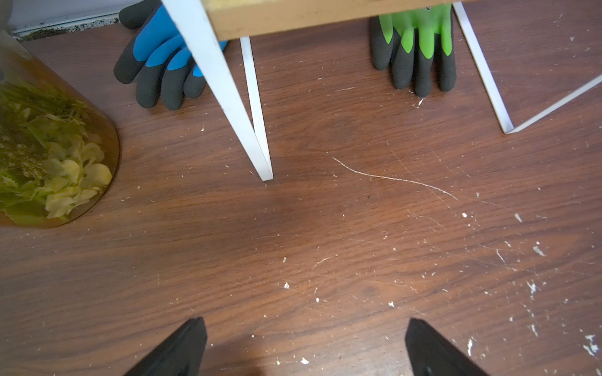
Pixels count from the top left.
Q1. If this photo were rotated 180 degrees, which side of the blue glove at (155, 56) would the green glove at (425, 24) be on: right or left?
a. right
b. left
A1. b

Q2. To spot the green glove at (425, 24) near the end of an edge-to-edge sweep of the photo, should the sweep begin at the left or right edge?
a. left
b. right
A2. a

